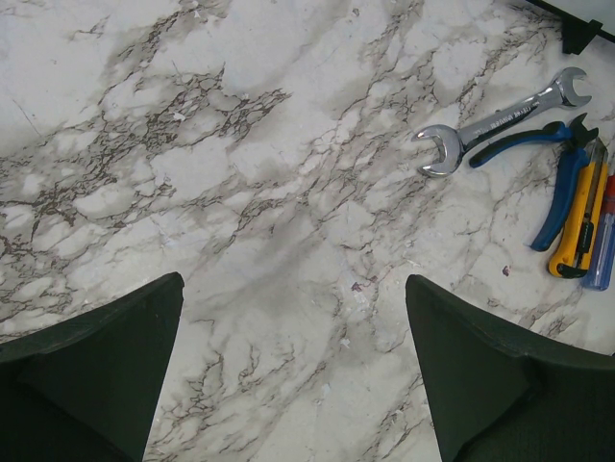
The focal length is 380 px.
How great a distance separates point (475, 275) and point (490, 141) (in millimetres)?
130

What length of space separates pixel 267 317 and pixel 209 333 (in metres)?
0.04

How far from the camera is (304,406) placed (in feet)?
0.97

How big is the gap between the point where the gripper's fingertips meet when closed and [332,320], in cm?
16.8

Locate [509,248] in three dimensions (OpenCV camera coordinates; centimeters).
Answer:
(19.0, 1.2, 35.7)

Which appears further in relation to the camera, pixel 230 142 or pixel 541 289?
pixel 541 289

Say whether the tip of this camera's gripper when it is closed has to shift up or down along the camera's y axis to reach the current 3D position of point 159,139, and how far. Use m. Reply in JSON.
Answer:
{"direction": "up", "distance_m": 0.092}

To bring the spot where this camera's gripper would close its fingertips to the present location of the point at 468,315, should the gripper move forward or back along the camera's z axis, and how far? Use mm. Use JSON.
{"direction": "back", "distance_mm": 49}

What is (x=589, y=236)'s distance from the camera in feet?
1.18

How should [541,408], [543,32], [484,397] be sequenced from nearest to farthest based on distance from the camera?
[541,408], [484,397], [543,32]

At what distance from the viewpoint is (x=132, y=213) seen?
10.85 inches

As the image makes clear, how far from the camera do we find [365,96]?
1.085 feet

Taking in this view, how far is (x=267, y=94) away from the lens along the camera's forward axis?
12.14 inches

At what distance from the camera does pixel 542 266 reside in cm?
36.6

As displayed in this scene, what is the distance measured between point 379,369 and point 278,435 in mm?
96

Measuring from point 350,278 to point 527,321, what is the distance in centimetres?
18.5

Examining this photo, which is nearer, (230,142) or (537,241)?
(230,142)

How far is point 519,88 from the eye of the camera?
0.38 m

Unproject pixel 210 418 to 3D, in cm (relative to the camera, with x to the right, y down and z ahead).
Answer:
(-7.4, 13.6, 27.9)

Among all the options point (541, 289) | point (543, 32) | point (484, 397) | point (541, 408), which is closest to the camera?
point (541, 408)

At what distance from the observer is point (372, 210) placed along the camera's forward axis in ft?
1.06

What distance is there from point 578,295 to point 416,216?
196 millimetres

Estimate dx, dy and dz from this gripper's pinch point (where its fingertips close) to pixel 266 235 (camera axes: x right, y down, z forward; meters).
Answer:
(-0.028, -0.019, 0.150)

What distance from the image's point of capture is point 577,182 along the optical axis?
0.37 meters

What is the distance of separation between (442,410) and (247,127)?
0.830 feet

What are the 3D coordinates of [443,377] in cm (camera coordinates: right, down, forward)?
(3.8, 4.1, 10.9)

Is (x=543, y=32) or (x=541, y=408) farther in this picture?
(x=543, y=32)
